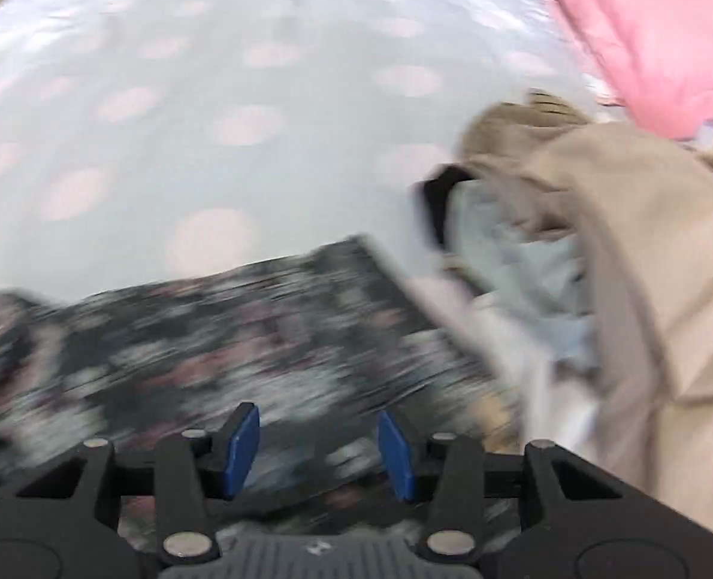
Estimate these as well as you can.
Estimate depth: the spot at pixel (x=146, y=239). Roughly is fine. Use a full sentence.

From where the picture was taken, the spot at pixel (x=146, y=239) is about 32cm away.

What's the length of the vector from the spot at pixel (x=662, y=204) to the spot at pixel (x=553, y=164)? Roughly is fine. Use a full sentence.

As the crow flies, the spot at pixel (x=662, y=204) to the spot at pixel (x=553, y=164) is 10cm.

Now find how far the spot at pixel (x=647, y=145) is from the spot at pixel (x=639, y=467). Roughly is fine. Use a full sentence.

The Euclidean distance from the spot at pixel (x=639, y=467) to the spot at pixel (x=647, y=145) measures 20cm.

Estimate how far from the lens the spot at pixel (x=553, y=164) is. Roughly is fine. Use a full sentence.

In this image, the depth of the spot at pixel (x=553, y=164) is roughly 30cm.

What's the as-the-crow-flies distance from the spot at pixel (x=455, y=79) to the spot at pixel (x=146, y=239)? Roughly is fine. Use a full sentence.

The distance separating the spot at pixel (x=455, y=79) and the spot at pixel (x=146, y=239) is roughly 35cm.

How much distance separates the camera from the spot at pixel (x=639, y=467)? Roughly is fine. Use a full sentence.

The spot at pixel (x=639, y=467) is at a depth of 18cm.

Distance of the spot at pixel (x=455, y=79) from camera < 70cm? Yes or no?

yes

